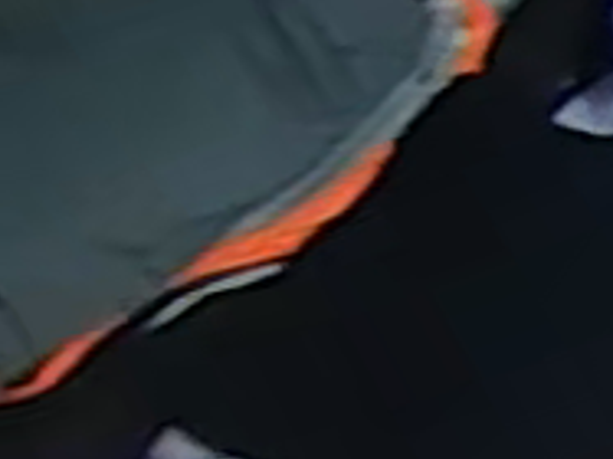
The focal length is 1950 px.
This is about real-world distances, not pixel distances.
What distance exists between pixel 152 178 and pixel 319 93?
101 mm

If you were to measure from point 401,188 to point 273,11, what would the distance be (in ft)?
0.413

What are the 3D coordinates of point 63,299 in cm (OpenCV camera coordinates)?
(-12.6, 3.7, 103.6)

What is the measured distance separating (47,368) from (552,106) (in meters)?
0.297

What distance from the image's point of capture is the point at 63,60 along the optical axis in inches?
44.68

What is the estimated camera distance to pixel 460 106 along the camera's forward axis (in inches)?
40.73

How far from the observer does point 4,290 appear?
1.041 m

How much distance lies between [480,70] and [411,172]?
0.066 metres

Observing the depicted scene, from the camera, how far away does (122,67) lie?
109.9 cm

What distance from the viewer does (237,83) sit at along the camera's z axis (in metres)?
1.051

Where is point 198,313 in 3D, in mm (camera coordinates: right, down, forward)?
(-57, 44, 1047)

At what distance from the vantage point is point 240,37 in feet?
3.510

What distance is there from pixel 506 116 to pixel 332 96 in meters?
0.092

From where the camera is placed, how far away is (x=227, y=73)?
1.058 meters

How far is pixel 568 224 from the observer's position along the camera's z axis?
97.2 centimetres

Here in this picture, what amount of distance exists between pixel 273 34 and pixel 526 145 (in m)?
0.158

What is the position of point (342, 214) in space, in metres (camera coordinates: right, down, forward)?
(0.019, -0.008, 1.041)
